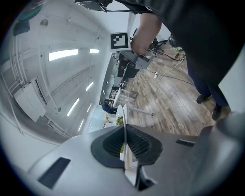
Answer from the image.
What's the z-distance of the spot at pixel (140, 74) from the camera? Use a full sentence.
Answer:
The spot at pixel (140, 74) appears at a camera distance of 2.81 m.
Camera distance of the spot at pixel (82, 58)? Use a full sentence.
Answer:
The camera sees the spot at pixel (82, 58) at a depth of 2.68 m.
How much more distant from the viewpoint is the spot at pixel (154, 68) than the spot at pixel (127, 116)? Use a full sentence.
Answer:
From the camera, the spot at pixel (154, 68) is more distant than the spot at pixel (127, 116) by 0.86 m.
Does the gap between the lens and the spot at pixel (77, 86) exceed 8 m?
Answer:
No
Distance between the spot at pixel (117, 81) and the spot at pixel (140, 74) please
Use a full sentence.
Answer:
The spot at pixel (140, 74) lies at a distance from the spot at pixel (117, 81) of about 2.96 m.
When you look at this picture and think about how far things are from the camera, which would you say is nearer, the spot at pixel (91, 73) or the spot at pixel (117, 81)? Use a full sentence.
Answer:
Of the spot at pixel (117, 81) and the spot at pixel (91, 73), the one nearer the lens is the spot at pixel (117, 81).
Distance of the spot at pixel (91, 73) relative to the spot at pixel (127, 116)? Use a full sentence.
Answer:
Taking depth into account, the spot at pixel (127, 116) and the spot at pixel (91, 73) are 5.24 m apart.
